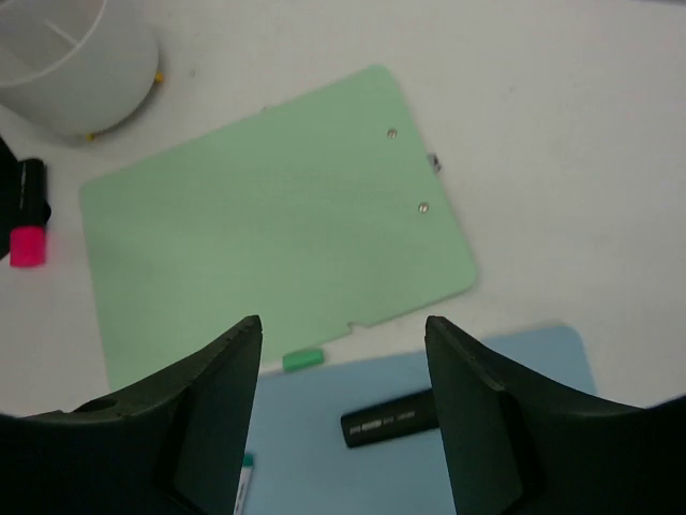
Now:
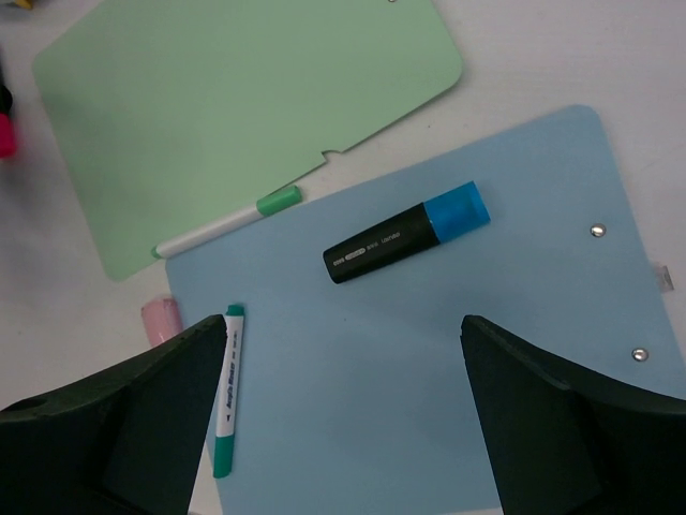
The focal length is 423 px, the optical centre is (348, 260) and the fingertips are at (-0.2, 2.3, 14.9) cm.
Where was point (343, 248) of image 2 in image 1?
[361, 416]
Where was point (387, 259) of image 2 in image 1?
[400, 433]
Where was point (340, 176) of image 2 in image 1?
[361, 346]
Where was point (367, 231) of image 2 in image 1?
[386, 403]
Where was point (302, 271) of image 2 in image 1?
[317, 430]
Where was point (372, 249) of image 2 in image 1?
[388, 423]
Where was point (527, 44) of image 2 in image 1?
[527, 266]
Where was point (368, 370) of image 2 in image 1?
out of view
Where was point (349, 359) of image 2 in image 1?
out of view
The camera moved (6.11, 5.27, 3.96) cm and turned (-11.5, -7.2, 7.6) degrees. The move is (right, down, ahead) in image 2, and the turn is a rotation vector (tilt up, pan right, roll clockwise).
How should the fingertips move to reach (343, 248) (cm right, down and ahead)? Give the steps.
In image 1: (361, 416)
Lens distortion: small
Corrected for the turn = (361, 416) rotated by (11.5, 7.2, -7.6) degrees = (427, 320)
Shift in x = 427 − 343 = 84 px
Pixels from centre = 427 − 348 = 79 px
Depth = (focal length × move right − pixels from centre × move ahead) / shift = (423 × 6.11 − 79 × 3.96) / 84 = (2584.53 − 312.84) / 84 = 2271.69 / 84 = 27.0 cm
Right of the camera = (x − centre x) × depth / focal length = (343 − 348) × 27.0 / 423 = -0.3 cm
Down from the camera = (y − centre y) × depth / focal length = (248 − 260) × 27.0 / 423 = -0.8 cm
Offset = (right, down, depth) − fingertips = (-0.3, -0.8, 27.0) − (-0.2, 2.3, 14.9) = (-0.1, -3.1, 12.1) cm
Between the fingers? no
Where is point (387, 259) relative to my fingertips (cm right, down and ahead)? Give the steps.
In image 1: (400, 433)
Lens distortion: small
Corrected for the turn = (400, 433) rotated by (11.5, 7.2, -7.6) degrees = (467, 332)
Shift in x = 467 − 387 = 80 px
Pixels from centre = 467 − 348 = 119 px
Depth = (focal length × move right − pixels from centre × move ahead) / shift = (423 × 6.11 − 119 × 3.96) / 80 = (2584.53 − 471.24) / 80 = 2113.29 / 80 = 26.4 cm
Right of the camera = (x − centre x) × depth / focal length = (387 − 348) × 26.4 / 423 = 2.4 cm
Down from the camera = (y − centre y) × depth / focal length = (259 − 260) × 26.4 / 423 = -0.1 cm
Offset = (right, down, depth) − fingertips = (2.4, -0.1, 26.4) − (-0.2, 2.3, 14.9) = (2.6, -2.4, 11.5) cm
Between the fingers? no
